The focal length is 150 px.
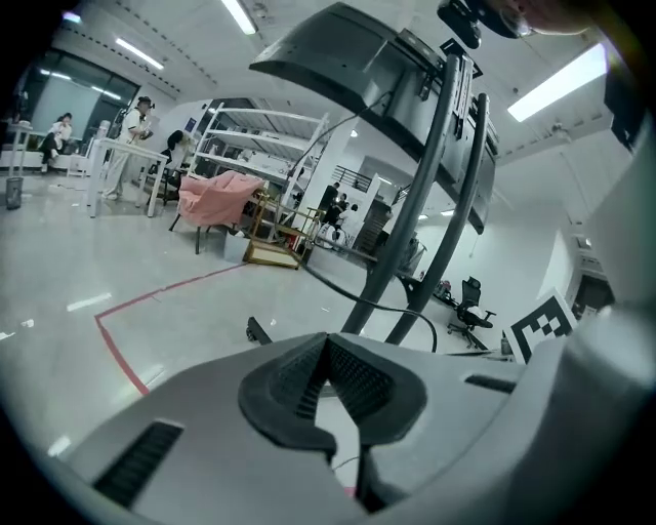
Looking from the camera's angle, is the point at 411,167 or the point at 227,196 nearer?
the point at 227,196

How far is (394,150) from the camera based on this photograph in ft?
17.968

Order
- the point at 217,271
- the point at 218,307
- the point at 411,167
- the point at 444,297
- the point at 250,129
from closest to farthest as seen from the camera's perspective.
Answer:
1. the point at 218,307
2. the point at 217,271
3. the point at 250,129
4. the point at 444,297
5. the point at 411,167

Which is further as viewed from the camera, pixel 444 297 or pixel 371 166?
pixel 371 166

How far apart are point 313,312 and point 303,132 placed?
252.3cm

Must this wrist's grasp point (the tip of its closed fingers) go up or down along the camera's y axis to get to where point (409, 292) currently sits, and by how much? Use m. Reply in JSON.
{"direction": "down", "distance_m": 0.057}

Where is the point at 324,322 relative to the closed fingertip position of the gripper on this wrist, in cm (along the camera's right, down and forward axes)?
(-3.4, 41.7, 103.2)

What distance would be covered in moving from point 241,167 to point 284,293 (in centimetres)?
200.3

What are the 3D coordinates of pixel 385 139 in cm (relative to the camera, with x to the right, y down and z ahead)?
(247.1, -517.4, 537.4)

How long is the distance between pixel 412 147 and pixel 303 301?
125.0cm

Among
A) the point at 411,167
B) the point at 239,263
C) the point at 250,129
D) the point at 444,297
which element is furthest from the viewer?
the point at 411,167

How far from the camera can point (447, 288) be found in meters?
3.241

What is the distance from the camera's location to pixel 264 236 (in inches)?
77.05

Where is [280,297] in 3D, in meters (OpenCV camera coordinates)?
(-0.382, 0.295, 1.202)

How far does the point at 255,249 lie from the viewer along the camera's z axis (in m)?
1.503

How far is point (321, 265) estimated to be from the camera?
2.501m

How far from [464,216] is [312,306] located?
1198 millimetres

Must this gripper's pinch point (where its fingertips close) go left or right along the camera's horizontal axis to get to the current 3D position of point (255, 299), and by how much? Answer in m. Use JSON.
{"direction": "left", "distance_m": 0.519}

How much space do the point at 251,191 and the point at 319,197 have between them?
98.8 cm

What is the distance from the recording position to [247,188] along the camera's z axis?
1.394 metres

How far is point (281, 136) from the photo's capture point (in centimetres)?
217.1

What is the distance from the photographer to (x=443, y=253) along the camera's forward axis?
411mm

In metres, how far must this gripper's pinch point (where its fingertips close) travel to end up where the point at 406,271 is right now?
0.506

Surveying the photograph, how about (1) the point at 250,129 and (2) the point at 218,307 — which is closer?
(2) the point at 218,307

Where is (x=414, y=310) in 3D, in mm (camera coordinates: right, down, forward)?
(278, 156, 446)

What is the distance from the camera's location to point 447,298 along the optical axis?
122.98 inches

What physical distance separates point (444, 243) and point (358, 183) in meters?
7.874
